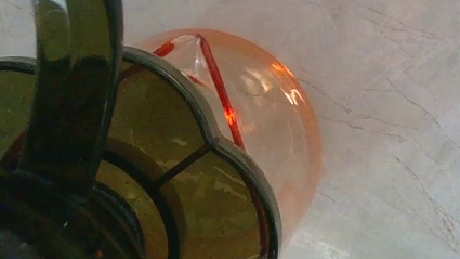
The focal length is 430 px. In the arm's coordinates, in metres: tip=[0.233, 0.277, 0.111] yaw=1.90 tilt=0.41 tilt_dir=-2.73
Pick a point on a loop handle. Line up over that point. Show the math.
Loop handle: pixel (68, 22)
Going straight down, the gripper lands at: (287, 207)
Offset right in the picture ≈ -0.031 m
Offset up in the picture ≈ 0.043 m
Picture right, in the arm's axes = (cos(yaw), sin(yaw)) = (cos(1.90), sin(1.90)) = (-0.323, 0.946)
Picture up, in the arm's axes = (-sin(yaw), cos(yaw)) = (-0.946, -0.323)
Move = offset right × picture right + offset up × picture up = -0.031 × (-0.323, 0.946) + 0.043 × (-0.946, -0.323) = (-0.031, -0.043) m
Target = tip + move = (0.233, 0.277) + (-0.031, -0.043) = (0.202, 0.234) m
Distance to move = √((-0.031)² + (-0.043)²) = 0.053 m
Lined up to begin with (within 0.02 m)? 0.053 ≥ 0.02, so no
